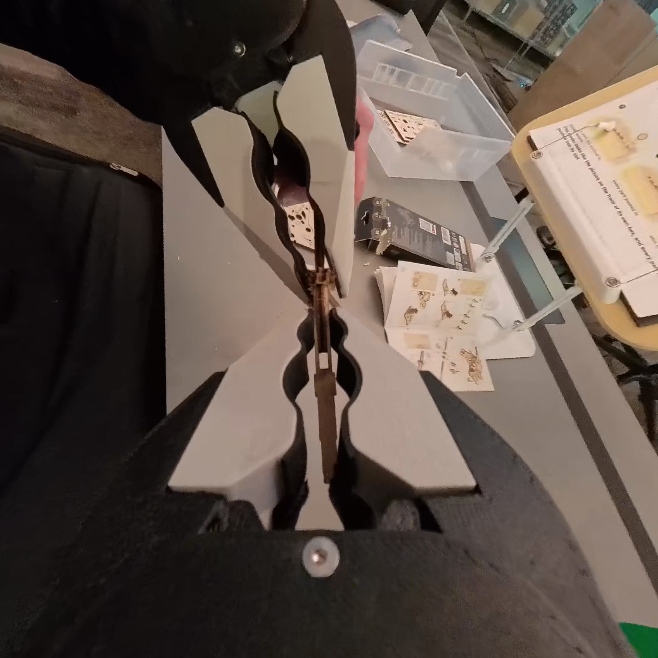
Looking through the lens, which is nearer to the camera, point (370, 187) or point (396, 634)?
point (396, 634)

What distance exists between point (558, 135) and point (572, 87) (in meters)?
3.302

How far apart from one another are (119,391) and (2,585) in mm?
135

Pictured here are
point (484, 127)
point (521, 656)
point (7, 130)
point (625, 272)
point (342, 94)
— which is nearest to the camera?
point (521, 656)

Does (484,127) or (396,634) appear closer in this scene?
(396,634)

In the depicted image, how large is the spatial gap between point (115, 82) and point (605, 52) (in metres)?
3.715

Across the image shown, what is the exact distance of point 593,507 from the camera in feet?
1.396

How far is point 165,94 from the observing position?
0.148m

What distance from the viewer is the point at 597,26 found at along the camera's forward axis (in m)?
2.549

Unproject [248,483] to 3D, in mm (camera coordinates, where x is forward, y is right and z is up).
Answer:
(63, -17, -32)

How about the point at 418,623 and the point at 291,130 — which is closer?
the point at 418,623

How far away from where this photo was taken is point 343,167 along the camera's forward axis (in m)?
0.142

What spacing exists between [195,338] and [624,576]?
23.58 inches

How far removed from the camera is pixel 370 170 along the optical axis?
0.571 meters

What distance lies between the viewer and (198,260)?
0.347 meters

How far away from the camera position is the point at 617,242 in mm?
355

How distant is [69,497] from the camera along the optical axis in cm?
22.0

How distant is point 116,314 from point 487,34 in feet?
19.390

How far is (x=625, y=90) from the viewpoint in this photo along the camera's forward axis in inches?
16.36

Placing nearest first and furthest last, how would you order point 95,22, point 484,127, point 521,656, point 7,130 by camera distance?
point 521,656, point 95,22, point 7,130, point 484,127

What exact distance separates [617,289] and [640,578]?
389 mm

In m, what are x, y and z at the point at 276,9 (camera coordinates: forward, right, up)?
(0.135, -0.022, 0.133)

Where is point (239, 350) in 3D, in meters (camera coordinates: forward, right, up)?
(0.319, -0.093, -0.023)
